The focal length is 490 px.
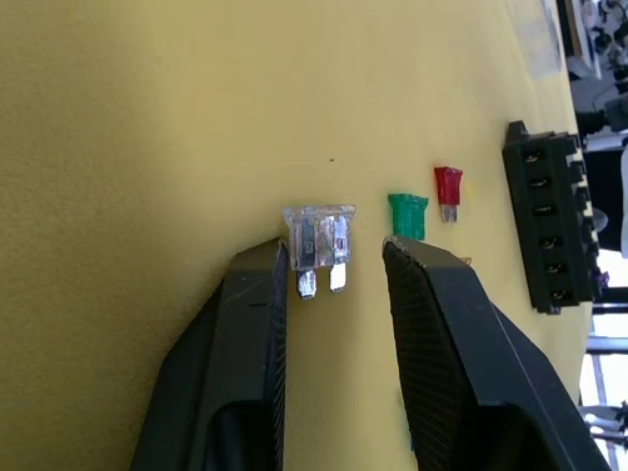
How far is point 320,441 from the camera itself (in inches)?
3.75

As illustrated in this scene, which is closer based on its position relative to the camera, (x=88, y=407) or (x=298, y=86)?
(x=88, y=407)

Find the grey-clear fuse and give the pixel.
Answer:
(317,242)

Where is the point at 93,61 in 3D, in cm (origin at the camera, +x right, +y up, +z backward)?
(-3.2, 2.5, -6.7)

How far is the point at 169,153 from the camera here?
7.7 centimetres

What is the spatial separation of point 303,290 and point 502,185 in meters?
0.19

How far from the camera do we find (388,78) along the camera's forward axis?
146 mm

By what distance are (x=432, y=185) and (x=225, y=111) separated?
0.323 ft

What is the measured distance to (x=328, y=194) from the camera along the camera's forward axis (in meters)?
0.11

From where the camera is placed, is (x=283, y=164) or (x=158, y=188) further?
(x=283, y=164)

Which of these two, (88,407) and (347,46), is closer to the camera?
(88,407)

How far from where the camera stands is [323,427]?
0.316ft

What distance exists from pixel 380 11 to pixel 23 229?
125mm

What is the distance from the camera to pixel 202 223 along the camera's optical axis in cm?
8.0

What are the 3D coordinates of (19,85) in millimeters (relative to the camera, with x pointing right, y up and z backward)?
(-38, 19, -59)

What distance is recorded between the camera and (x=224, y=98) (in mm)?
88

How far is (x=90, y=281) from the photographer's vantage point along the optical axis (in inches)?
2.55
